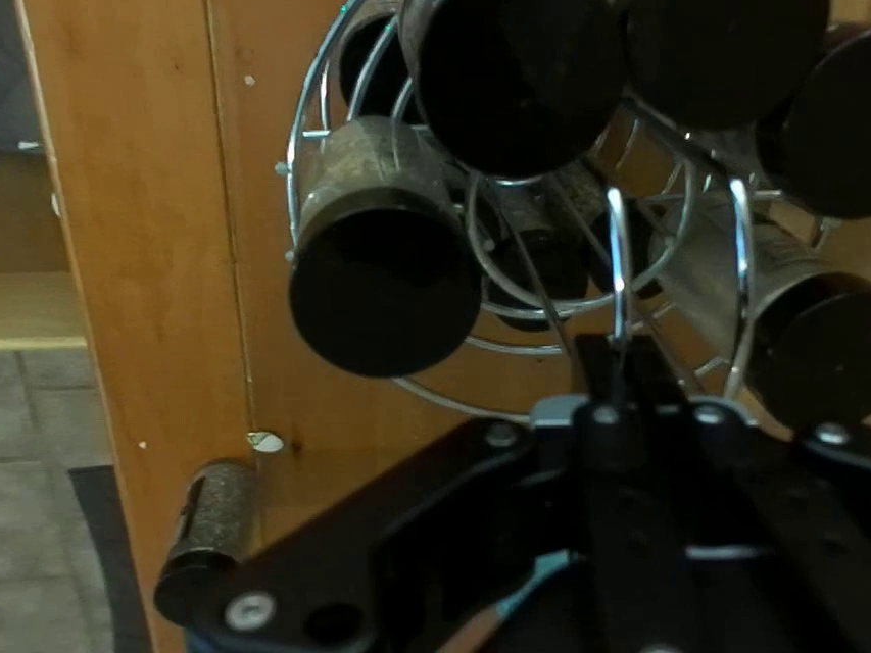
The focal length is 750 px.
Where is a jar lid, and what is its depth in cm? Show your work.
Location: (386, 273)
Edge pixels: (342, 198), (419, 371)
Apparent span = sqrt((419 - 342)**2 + (371 - 198)**2) = 189 px
Physical span ~ 4.3 cm
Depth = focal length * physical span / apparent span = 750 * 4.3 / 189 = 17.1 cm
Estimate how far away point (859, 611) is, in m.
0.076
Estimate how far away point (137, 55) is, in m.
0.342
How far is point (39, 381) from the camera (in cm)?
123.3
